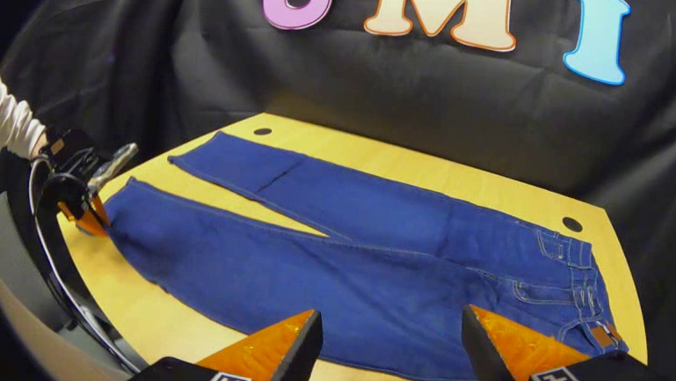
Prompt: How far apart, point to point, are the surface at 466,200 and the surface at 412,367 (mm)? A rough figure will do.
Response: 382

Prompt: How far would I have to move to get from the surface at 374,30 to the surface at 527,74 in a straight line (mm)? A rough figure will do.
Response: 363

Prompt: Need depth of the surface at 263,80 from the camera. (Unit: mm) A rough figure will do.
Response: 759

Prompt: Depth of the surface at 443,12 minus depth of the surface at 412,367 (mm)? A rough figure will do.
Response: 232

